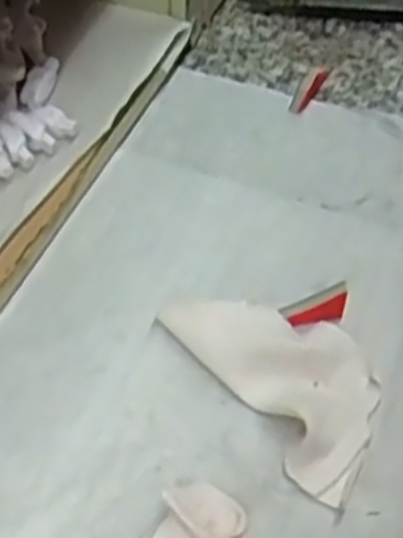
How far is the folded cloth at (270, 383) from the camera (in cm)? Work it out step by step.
Endpoints: (172, 303), (342, 507)
True size ≈ 10.6 cm
Size in pixels = √((342 - 172)² + (507 - 303)²) = 266 px
Focal length ≈ 840 px
Depth = focal length · true size / size in pixels = 840 · 10.6 / 266 = 33.5 cm
